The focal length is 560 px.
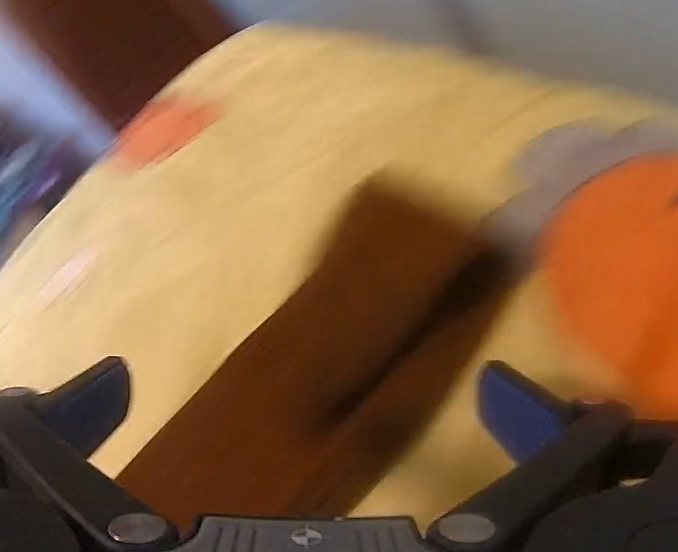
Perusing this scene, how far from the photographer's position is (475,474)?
0.542 ft

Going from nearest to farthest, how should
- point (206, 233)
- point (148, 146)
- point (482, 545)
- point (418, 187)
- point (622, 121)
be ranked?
point (482, 545), point (622, 121), point (418, 187), point (206, 233), point (148, 146)

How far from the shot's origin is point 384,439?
0.627ft

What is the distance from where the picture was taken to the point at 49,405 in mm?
91

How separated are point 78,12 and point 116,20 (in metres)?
0.173

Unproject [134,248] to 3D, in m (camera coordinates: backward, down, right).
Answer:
(-0.387, -0.018, -0.147)

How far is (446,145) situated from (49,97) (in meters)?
2.271

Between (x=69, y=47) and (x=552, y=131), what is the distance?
2276 millimetres

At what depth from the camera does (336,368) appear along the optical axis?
8.69 inches

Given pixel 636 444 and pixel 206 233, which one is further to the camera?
pixel 206 233

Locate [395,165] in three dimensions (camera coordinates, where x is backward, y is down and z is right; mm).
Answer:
(-277, -55, 29)

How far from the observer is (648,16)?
41.0 cm

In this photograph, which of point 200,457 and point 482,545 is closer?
point 482,545

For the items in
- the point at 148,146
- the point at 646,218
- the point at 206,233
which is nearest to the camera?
the point at 646,218

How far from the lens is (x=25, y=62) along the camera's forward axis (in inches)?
75.92

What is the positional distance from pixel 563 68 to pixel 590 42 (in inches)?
2.70

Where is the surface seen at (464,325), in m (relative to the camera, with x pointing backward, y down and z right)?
(-0.201, 0.018, 0.046)

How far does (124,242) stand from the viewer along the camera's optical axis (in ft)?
1.324

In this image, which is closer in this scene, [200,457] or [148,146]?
[200,457]

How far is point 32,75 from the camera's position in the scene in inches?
77.36

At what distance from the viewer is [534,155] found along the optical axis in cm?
23.2

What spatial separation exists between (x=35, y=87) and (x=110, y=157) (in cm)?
186.8

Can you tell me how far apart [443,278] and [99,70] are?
2.287 m
